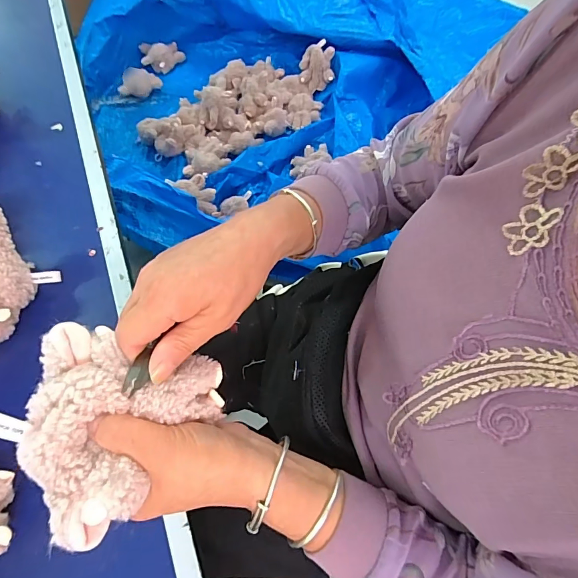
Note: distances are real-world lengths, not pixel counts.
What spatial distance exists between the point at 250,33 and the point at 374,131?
556 mm

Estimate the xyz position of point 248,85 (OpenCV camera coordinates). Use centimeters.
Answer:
(-12.1, -61.0, 112.8)

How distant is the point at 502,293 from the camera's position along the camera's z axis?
221 mm

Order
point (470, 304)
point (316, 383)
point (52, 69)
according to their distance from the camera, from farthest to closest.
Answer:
1. point (52, 69)
2. point (316, 383)
3. point (470, 304)

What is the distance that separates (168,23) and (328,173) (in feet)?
4.097

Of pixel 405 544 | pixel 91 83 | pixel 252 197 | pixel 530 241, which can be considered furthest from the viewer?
pixel 91 83

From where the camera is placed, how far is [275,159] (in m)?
1.083

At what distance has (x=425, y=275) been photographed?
270mm

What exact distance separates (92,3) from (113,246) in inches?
49.55

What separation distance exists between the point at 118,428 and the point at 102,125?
1205 mm

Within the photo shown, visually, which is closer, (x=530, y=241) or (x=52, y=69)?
(x=530, y=241)

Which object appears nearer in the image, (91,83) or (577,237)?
(577,237)

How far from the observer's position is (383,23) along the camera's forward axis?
3.692ft

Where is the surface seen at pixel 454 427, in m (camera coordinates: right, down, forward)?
(0.105, 0.088, 0.238)

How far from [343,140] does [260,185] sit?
272 mm

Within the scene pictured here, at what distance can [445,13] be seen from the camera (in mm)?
1139

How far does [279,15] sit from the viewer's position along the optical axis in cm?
113.3

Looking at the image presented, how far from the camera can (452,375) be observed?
24.6 cm

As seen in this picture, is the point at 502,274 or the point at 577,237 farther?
the point at 502,274

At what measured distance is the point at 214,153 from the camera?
3.459ft

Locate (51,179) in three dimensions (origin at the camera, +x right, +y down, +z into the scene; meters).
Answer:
(-0.289, -0.133, 0.458)

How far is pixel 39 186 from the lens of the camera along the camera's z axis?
0.455m

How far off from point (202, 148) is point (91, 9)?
649 millimetres
